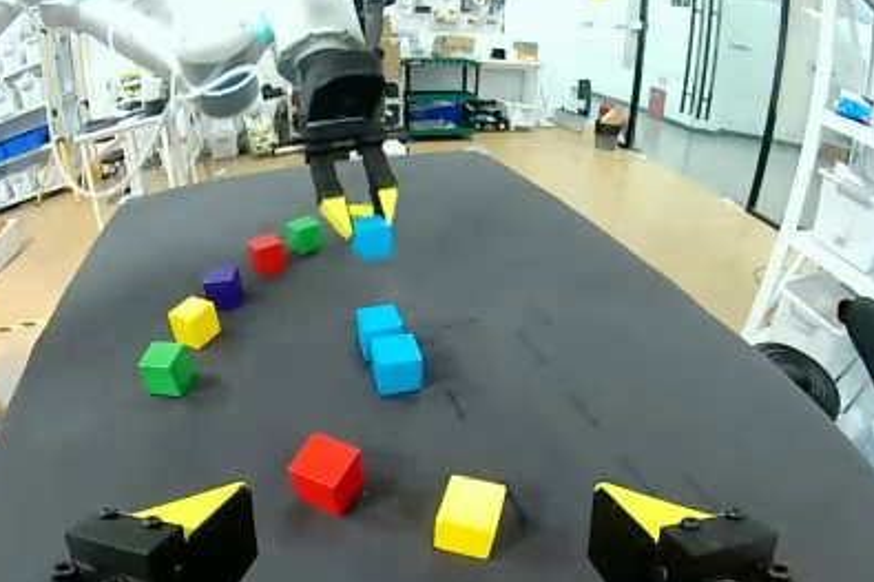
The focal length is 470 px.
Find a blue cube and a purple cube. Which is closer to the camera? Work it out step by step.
Blue cube: at (397, 366), depth ≈ 31.3 cm
Purple cube: at (220, 282), depth ≈ 39.1 cm
Depths: 31.3 < 39.1
Closer to the camera: blue cube
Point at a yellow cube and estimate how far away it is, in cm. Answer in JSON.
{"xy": [472, 510], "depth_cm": 21.7}
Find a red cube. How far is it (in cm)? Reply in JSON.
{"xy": [328, 474], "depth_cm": 23.2}
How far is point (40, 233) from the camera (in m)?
2.424
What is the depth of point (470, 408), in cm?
31.8
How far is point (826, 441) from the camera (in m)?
0.279
